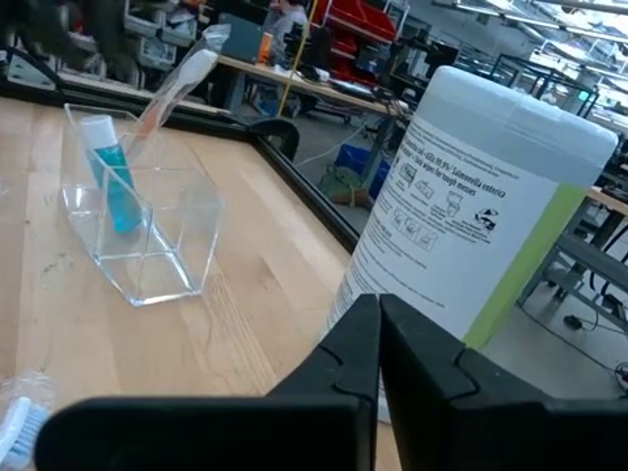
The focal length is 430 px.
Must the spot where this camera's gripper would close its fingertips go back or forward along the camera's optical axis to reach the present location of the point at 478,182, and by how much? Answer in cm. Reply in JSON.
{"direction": "forward", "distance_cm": 9.7}

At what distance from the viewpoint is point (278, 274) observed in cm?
39.6

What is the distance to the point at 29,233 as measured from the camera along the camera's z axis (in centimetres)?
32.9

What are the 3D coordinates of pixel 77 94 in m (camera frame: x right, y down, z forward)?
(-0.316, -0.189, 0.582)

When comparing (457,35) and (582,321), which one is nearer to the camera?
(582,321)

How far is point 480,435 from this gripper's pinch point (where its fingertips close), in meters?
0.061

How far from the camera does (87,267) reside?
317 mm

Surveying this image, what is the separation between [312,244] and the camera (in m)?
0.473

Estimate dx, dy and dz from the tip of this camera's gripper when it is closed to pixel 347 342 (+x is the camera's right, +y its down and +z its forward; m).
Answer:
(-0.010, 0.000, -0.033)

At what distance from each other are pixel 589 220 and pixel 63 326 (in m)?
3.094

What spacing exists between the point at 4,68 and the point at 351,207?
263.4cm

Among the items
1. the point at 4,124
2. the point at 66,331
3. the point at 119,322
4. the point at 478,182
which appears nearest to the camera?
the point at 478,182

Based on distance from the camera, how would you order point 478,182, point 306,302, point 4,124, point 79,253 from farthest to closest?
point 4,124
point 306,302
point 79,253
point 478,182

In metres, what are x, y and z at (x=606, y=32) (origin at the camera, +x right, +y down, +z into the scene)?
(2.883, -2.007, 4.006)

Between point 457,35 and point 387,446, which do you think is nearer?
point 387,446

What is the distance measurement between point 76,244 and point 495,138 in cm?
30.9

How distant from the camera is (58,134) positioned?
501mm

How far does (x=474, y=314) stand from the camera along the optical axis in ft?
0.760

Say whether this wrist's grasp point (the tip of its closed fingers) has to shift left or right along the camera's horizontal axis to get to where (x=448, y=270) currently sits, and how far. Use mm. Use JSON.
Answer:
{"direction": "right", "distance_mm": 56}

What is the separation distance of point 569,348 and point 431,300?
101.91 inches

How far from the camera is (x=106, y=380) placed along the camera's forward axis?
240 mm

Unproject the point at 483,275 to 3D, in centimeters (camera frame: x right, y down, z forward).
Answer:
(9.0, 2.1, 22.0)

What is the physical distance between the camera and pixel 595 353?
237.9cm

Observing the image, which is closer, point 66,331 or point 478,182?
point 478,182

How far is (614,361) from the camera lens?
2.349m

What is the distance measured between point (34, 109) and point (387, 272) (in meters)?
0.518

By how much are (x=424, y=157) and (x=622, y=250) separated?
3.299 m
